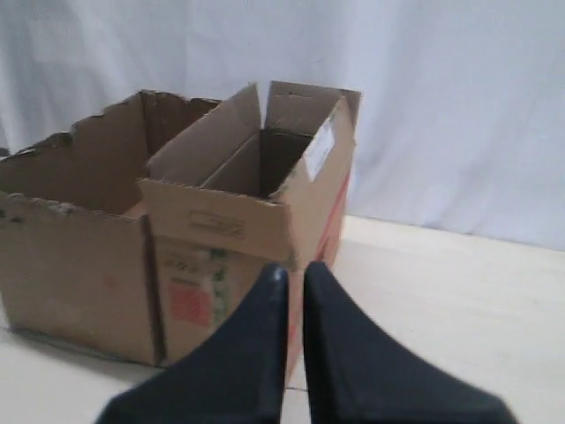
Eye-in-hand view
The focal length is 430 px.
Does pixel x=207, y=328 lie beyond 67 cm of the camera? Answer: no
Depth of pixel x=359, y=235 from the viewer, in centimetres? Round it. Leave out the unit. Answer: 68
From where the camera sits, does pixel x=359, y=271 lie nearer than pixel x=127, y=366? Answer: no
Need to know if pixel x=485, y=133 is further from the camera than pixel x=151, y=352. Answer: yes
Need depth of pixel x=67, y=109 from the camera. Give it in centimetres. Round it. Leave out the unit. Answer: 78
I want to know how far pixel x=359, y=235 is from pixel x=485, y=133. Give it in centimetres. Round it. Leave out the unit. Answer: 23
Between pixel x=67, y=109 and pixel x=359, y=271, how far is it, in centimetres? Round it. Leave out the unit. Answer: 58
